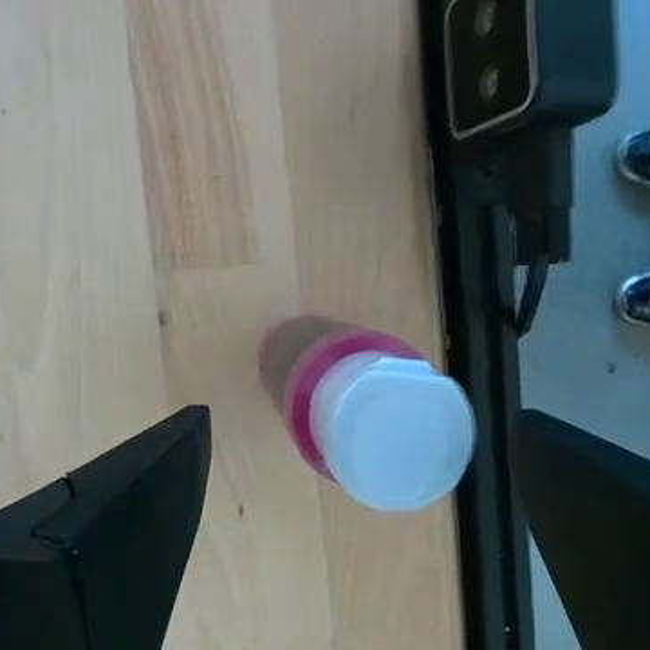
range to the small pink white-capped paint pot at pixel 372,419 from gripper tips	0.008 meters
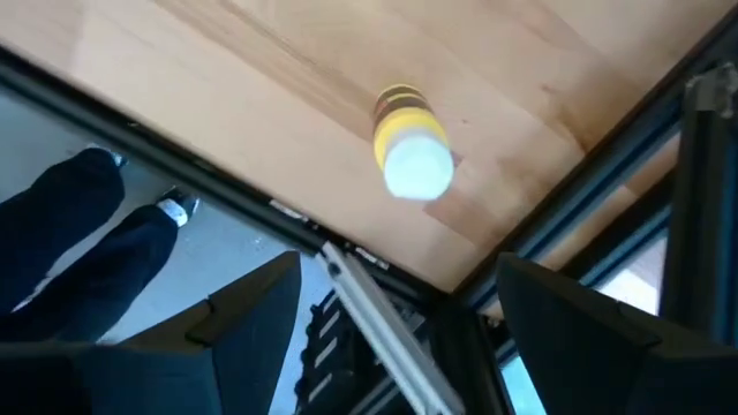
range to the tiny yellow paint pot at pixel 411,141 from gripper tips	0.053 meters
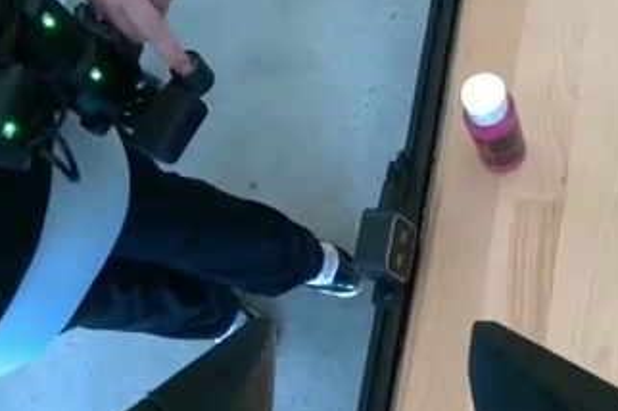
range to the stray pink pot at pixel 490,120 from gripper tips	0.313 meters
